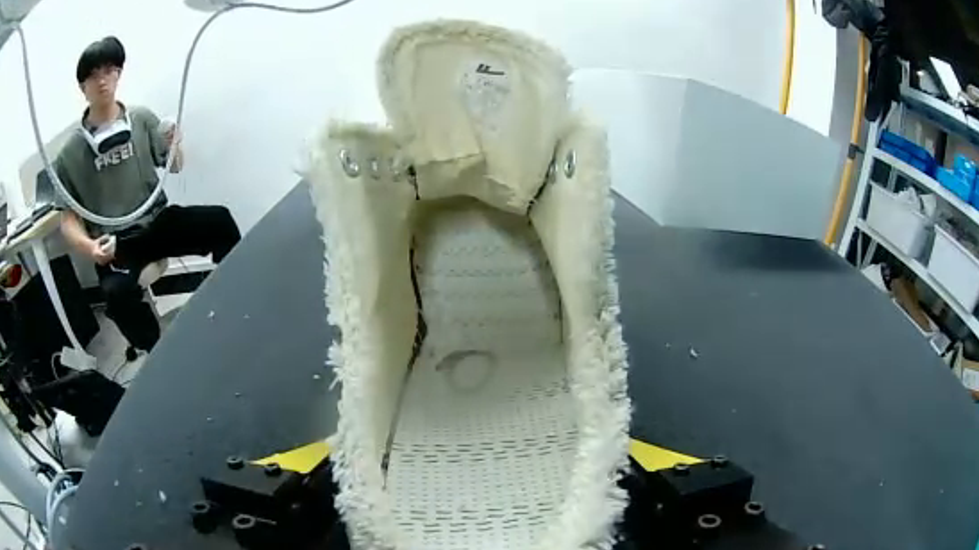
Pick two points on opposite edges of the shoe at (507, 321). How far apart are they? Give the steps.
Actual size ≈ 7.3 cm
Opposite edges: (336, 335), (618, 312)
Size in pixels = √((618 − 336)² + (335 − 312)²) = 283 px
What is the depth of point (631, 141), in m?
0.343
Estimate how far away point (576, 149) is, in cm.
11.4
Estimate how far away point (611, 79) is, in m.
0.350
